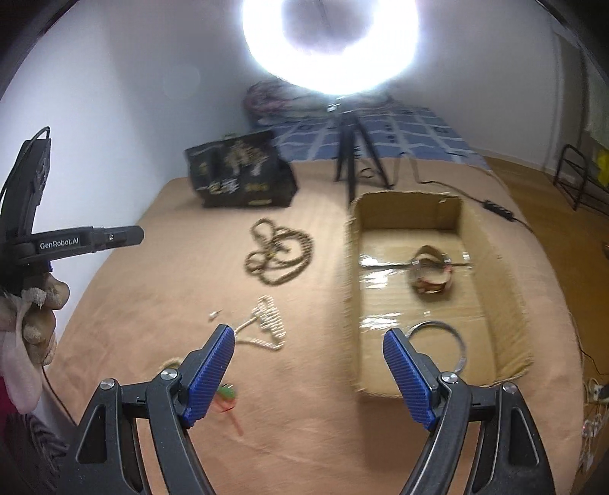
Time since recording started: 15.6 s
1. In the actual world, the surface at (165, 352) is how far from the shallow brown cardboard box at (351, 304), in inches?
9.8 inches.
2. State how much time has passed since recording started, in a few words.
15.6 seconds
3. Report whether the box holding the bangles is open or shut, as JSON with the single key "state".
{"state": "open"}
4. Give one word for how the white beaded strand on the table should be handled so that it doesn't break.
Gently
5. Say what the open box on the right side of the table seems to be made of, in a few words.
Brown cardboard
